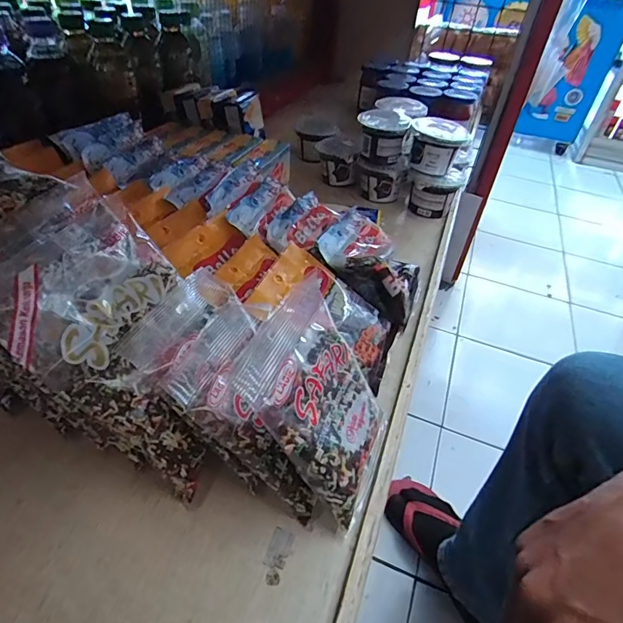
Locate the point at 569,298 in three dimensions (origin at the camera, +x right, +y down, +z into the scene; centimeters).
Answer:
(78.7, -4.3, 132.9)

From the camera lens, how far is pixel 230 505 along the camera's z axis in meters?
0.273

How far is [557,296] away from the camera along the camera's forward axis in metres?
1.332

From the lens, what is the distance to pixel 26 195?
273 mm

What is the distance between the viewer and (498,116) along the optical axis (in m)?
1.008

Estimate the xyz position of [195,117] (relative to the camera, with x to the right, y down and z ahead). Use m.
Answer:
(-0.154, -0.259, 0.558)

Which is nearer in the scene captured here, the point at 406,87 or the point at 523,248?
the point at 406,87

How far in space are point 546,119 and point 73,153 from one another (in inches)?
83.82

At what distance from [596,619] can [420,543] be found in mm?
543

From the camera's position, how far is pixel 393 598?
27.63 inches

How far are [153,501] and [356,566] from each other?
12.8cm

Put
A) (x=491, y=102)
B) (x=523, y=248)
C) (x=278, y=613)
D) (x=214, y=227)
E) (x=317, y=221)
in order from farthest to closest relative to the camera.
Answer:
(x=523, y=248), (x=491, y=102), (x=317, y=221), (x=214, y=227), (x=278, y=613)

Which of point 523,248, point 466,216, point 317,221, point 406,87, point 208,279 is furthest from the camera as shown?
point 523,248

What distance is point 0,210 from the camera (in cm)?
26.1

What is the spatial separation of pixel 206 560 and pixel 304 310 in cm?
15.4

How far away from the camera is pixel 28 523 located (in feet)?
0.842

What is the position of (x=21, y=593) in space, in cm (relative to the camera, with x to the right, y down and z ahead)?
(-15.3, 14.8, 23.2)

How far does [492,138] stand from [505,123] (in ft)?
0.140

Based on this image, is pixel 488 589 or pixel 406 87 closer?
pixel 488 589

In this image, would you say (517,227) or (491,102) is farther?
(517,227)

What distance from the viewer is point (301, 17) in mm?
941

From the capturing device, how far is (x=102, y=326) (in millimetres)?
258
